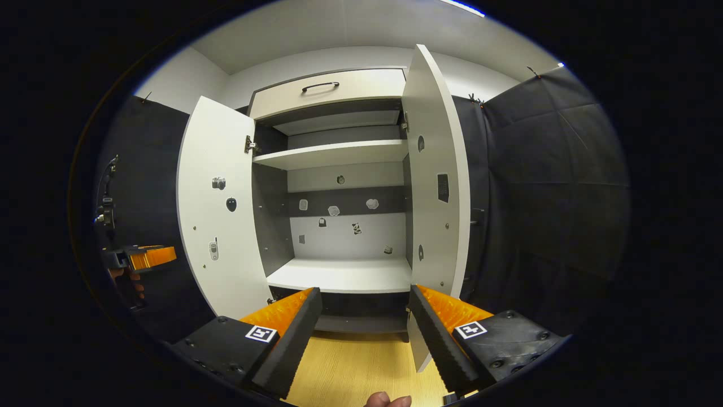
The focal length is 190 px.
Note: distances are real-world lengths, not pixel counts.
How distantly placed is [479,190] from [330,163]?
0.853 meters

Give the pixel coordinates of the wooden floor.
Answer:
(356, 361)

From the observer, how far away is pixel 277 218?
2.105 ft

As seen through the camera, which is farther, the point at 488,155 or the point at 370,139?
the point at 488,155

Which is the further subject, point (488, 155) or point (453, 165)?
point (488, 155)

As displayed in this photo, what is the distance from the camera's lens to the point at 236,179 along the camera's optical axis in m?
0.401

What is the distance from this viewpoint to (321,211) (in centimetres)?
74.8

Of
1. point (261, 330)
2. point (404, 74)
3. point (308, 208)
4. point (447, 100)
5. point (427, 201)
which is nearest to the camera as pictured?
point (261, 330)

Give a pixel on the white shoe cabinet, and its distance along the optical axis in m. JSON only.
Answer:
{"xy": [339, 275], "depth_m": 0.597}

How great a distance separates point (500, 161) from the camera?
797 millimetres

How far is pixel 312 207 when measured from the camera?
747mm

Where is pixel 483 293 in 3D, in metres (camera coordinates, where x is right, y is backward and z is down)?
(0.790, -0.873, 0.633)

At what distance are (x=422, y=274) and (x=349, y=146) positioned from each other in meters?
0.399

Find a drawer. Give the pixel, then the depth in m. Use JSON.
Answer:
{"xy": [327, 90], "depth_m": 0.412}

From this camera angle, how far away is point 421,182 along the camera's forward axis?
35.6 cm

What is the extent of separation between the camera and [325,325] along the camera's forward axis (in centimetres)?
56.7

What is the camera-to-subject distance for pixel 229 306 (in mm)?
304

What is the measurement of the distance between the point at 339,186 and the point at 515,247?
976 millimetres

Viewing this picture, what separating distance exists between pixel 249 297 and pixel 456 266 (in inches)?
21.32

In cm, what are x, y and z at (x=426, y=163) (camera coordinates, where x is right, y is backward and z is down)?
(11.4, -30.4, -9.1)
